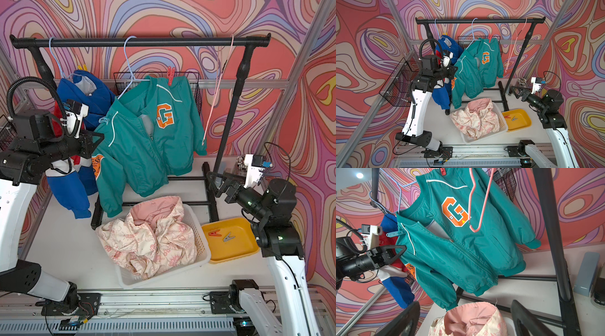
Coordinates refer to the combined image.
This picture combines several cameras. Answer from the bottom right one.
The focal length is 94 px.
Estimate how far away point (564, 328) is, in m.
0.288
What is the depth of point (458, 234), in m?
0.366
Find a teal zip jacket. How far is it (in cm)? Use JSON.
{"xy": [466, 255], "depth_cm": 39.0}
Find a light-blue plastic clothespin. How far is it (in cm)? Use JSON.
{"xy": [395, 234], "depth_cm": 36.4}
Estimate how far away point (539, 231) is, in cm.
51.4
